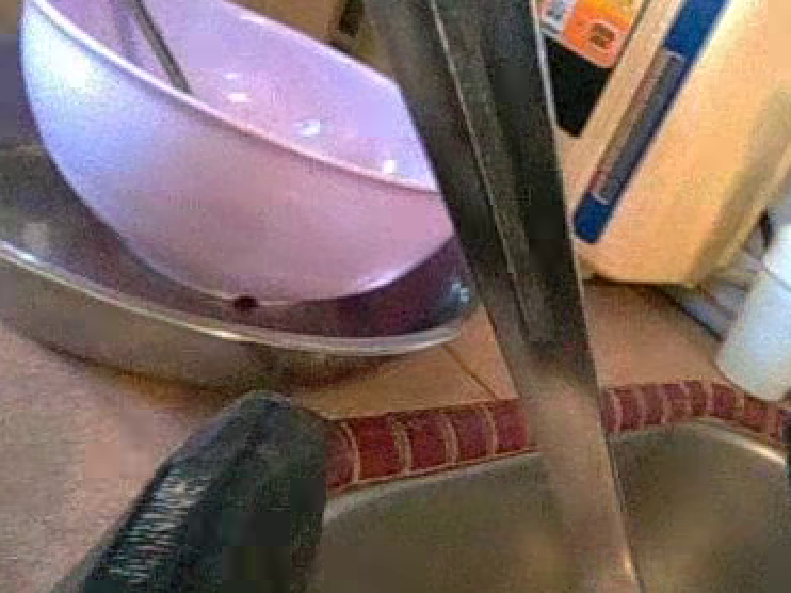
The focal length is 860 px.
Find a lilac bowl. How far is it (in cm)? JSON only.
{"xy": [229, 152], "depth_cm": 21.0}
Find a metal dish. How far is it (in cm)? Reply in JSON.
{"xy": [67, 280], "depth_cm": 18.3}
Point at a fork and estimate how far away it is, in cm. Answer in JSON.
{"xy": [546, 419], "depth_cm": 9.6}
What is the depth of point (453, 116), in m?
0.065
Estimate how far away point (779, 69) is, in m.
0.368
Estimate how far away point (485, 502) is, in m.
0.292
